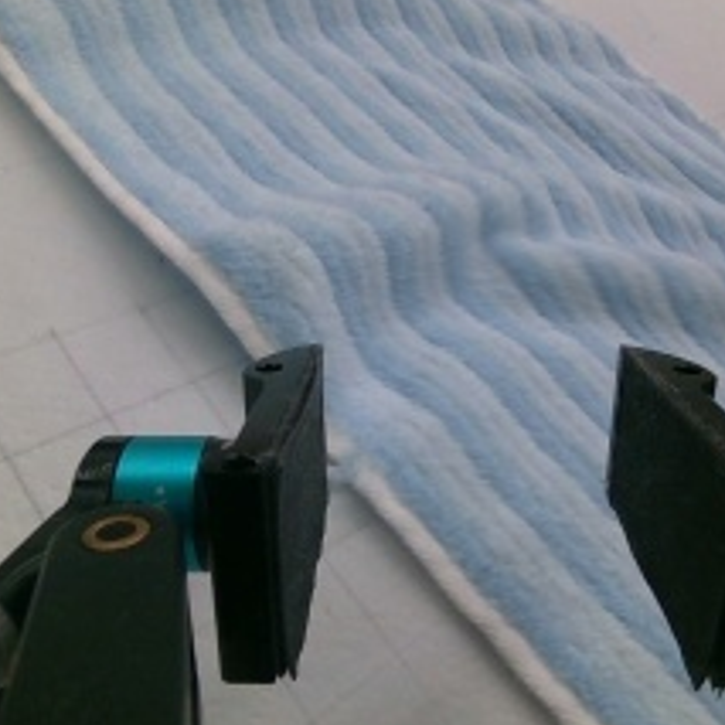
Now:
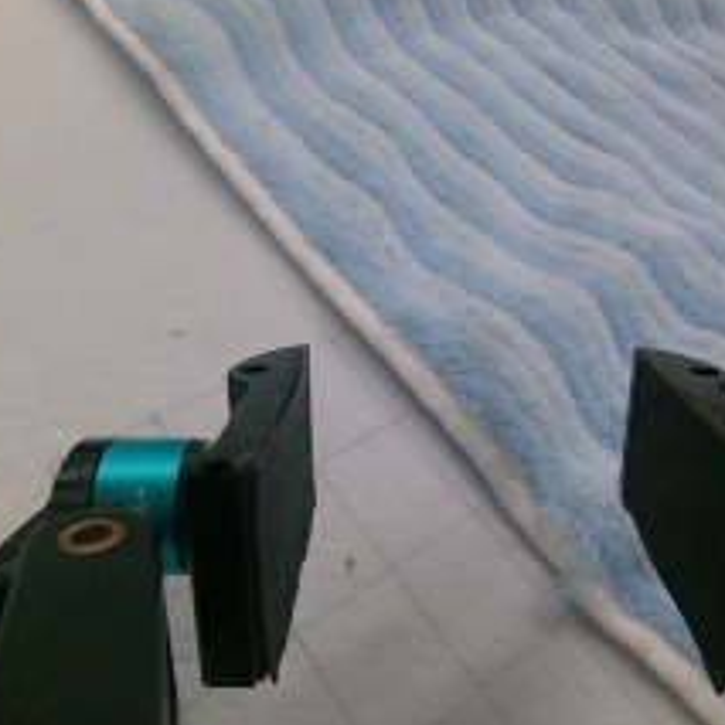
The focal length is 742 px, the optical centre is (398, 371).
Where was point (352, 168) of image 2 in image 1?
[181, 156]
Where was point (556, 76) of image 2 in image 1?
[392, 87]
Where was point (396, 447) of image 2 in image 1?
[186, 401]
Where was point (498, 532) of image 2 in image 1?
hidden
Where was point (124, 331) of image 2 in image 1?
out of view
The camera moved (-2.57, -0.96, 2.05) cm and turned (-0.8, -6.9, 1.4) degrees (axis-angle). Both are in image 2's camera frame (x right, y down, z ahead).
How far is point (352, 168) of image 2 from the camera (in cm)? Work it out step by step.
In image 1: (181, 156)
Lens distortion: small
With the camera's turn undone = (181, 156) rotated by (0.8, 6.9, -1.4) degrees = (269, 155)
Disparity in x = 269 − 352 = -83 px
Pixels from centre = 269 − 398 = -129 px
Depth = (focal length × move right − pixels from centre × move ahead) ÷ disparity = (742 × (-2.57) − (-129) × 2.05) ÷ (-83) = (-1906.94 − (-264.45)) ÷ (-83) = -1642.49 ÷ (-83) = 19.8 cm
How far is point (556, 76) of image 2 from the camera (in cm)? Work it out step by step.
In image 1: (392, 87)
Lens distortion: small
With the camera's turn undone = (392, 87) rotated by (0.8, 6.9, -1.4) degrees = (475, 73)
Disparity in x = 475 − 556 = -81 px
Pixels from centre = 475 − 398 = 77 px
Depth = (focal length × move right − pixels from centre × move ahead) ÷ disparity = (742 × (-2.57) − 77 × 2.05) ÷ (-81) = (-1906.94 − 157.85) ÷ (-81) = -2064.79 ÷ (-81) = 25.5 cm
